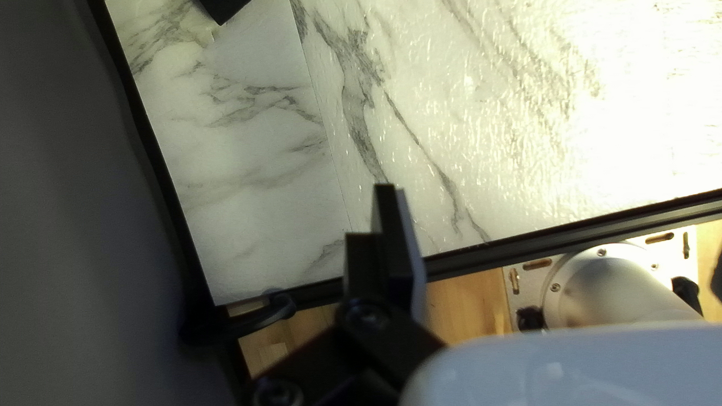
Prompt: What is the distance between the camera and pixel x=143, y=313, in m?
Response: approximately 0.485 m

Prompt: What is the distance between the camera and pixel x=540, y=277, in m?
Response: approximately 0.597 m

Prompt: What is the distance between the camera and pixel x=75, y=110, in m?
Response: approximately 0.437 m

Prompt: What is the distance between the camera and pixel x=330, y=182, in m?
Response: approximately 0.547 m

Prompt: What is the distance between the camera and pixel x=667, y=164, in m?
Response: approximately 0.552 m

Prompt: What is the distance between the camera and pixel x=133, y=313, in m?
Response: approximately 0.469 m

